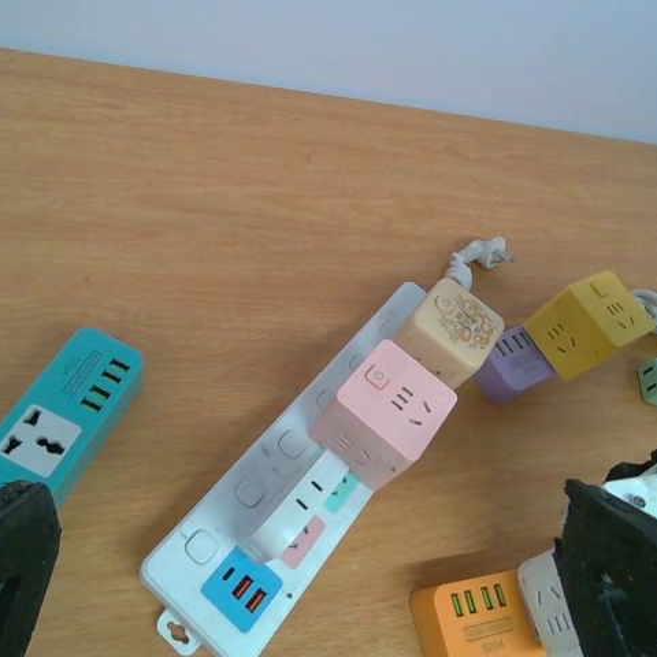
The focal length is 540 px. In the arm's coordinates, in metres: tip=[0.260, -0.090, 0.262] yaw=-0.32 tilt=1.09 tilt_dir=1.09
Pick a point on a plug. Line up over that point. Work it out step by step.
Plug: at (452, 331)
Spot straight below the gripper: (173, 635)
Offset right in the picture: about 0.148 m
Offset up in the picture: about 0.173 m
Picture right, in the arm's axes = (cos(yaw), sin(yaw)) = (cos(-0.32), sin(-0.32)) = (0.949, -0.315)
Picture up, in the arm's axes = (-sin(yaw), cos(yaw)) = (0.315, 0.949)
Move = offset right * picture right + offset up * picture up = 0.148 * (0.949, -0.315) + 0.173 * (0.315, 0.949) = (0.195, 0.118) m
New position = tip + move = (0.260, -0.090) + (0.195, 0.118) = (0.455, 0.028) m
Distance to move = sqrt(0.195^2 + 0.118^2) = 0.228 m
Already lined up (within 0.02 m)? 0.228 >= 0.02, so no
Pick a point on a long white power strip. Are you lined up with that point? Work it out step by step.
Long white power strip: at (227, 601)
Spot straight below the gripper: (173, 635)
Offset right in the picture: about 0.024 m
Offset up in the picture: about 0.014 m
Picture right, in the arm's axes = (cos(yaw), sin(yaw)) = (cos(-0.32), sin(-0.32)) = (0.949, -0.315)
Picture up, in the arm's axes = (-sin(yaw), cos(yaw)) = (0.315, 0.949)
Move = offset right * picture right + offset up * picture up = 0.024 * (0.949, -0.315) + 0.014 * (0.315, 0.949) = (0.027, 0.006) m
New position = tip + move = (0.260, -0.090) + (0.027, 0.006) = (0.287, -0.084) m
Distance to move = sqrt(0.027^2 + 0.006^2) = 0.028 m
Lined up (within 0.02 m)? 0.028 >= 0.02, so no
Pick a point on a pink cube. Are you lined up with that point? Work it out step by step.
Pink cube: at (385, 414)
Spot straight below the gripper: (173, 635)
Offset right in the picture: about 0.095 m
Offset up in the picture: about 0.107 m
Picture right, in the arm's axes = (cos(yaw), sin(yaw)) = (cos(-0.32), sin(-0.32)) = (0.949, -0.315)
Picture up, in the arm's axes = (-sin(yaw), cos(yaw)) = (0.315, 0.949)
Move = offset right * picture right + offset up * picture up = 0.095 * (0.949, -0.315) + 0.107 * (0.315, 0.949) = (0.124, 0.072) m
New position = tip + move = (0.260, -0.090) + (0.124, 0.072) = (0.384, -0.018) m
Distance to move = sqrt(0.124^2 + 0.072^2) = 0.143 m
Lined up (within 0.02 m)? 0.143 >= 0.02, so no
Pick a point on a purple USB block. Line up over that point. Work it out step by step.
Purple USB block: at (516, 366)
Spot straight below the gripper: (173, 635)
Offset right in the picture: about 0.241 m
Offset up in the picture: about 0.195 m
Picture right, in the arm's axes = (cos(yaw), sin(yaw)) = (cos(-0.32), sin(-0.32)) = (0.949, -0.315)
Picture up, in the arm's axes = (-sin(yaw), cos(yaw)) = (0.315, 0.949)
Move = offset right * picture right + offset up * picture up = 0.241 * (0.949, -0.315) + 0.195 * (0.315, 0.949) = (0.290, 0.109) m
New position = tip + move = (0.260, -0.090) + (0.290, 0.109) = (0.550, 0.019) m
Distance to move = sqrt(0.290^2 + 0.109^2) = 0.310 m
Already lined up (within 0.02 m)? 0.310 >= 0.02, so no
